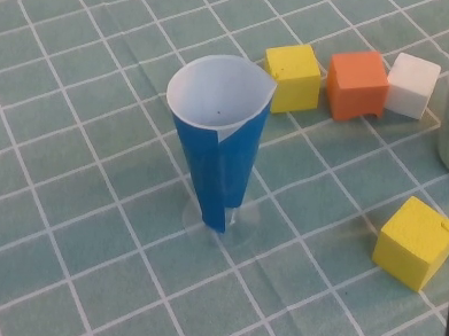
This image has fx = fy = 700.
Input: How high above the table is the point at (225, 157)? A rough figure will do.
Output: About 10 cm
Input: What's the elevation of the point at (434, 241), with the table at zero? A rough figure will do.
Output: About 4 cm
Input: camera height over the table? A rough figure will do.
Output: About 39 cm
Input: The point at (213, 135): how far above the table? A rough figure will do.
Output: About 12 cm
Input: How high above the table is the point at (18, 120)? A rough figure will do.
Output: About 0 cm
